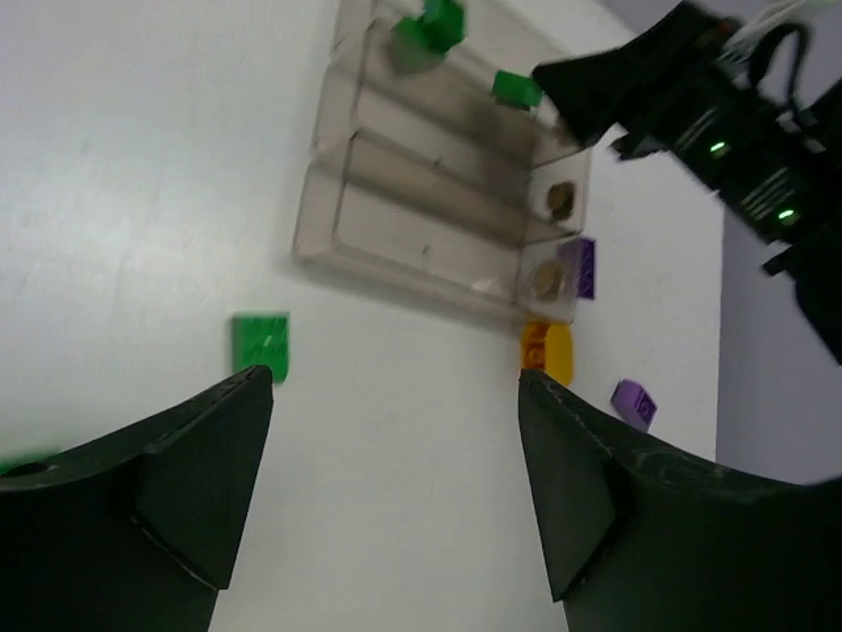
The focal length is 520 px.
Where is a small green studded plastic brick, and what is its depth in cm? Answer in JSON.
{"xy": [258, 336], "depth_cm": 32.3}
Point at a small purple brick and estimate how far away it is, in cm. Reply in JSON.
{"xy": [633, 402], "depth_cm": 55.8}
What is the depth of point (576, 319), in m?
0.540
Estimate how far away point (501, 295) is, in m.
0.477
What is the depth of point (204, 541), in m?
0.104
